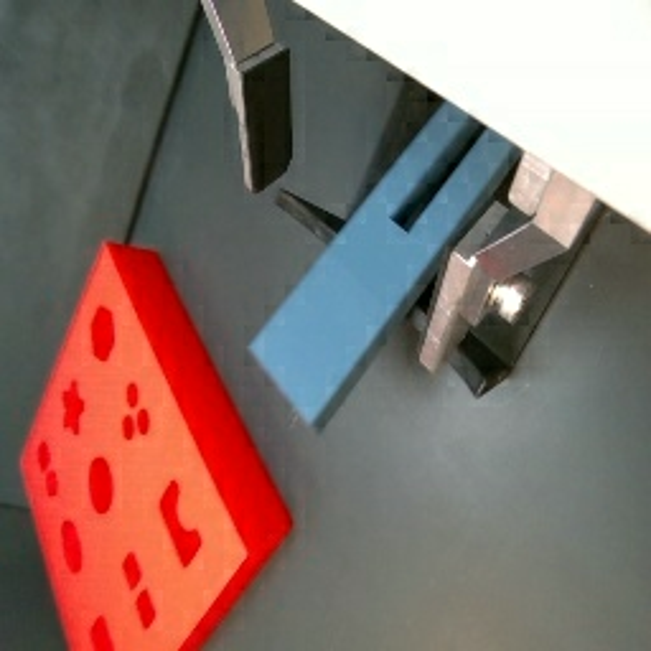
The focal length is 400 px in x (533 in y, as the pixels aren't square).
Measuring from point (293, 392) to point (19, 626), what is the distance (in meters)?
0.43

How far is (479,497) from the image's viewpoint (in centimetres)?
22.0

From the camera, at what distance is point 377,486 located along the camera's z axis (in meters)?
0.25

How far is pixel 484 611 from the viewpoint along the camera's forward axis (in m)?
0.22

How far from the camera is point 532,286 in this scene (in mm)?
200

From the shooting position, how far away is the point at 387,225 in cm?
18.1

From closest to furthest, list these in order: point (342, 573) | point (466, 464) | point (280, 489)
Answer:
point (466, 464)
point (342, 573)
point (280, 489)

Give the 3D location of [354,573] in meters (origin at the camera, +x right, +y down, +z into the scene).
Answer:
(0.024, 0.121, 0.260)

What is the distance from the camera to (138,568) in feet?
1.05

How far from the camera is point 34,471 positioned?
1.311ft

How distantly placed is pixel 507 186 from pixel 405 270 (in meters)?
0.08

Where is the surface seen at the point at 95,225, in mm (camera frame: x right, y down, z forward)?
(-215, -75, 382)

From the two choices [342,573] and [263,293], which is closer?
[342,573]

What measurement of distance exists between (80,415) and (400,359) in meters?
0.31

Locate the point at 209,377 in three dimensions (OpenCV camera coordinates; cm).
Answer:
(-8.7, 3.0, 32.0)

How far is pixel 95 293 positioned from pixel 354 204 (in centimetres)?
23.4

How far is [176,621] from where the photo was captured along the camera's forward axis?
27.9 centimetres

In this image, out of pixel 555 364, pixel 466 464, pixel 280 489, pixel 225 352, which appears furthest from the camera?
pixel 225 352

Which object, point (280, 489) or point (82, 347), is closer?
point (280, 489)

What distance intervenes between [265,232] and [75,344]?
0.654 ft

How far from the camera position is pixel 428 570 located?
0.768 feet

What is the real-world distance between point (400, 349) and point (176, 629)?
0.705 ft
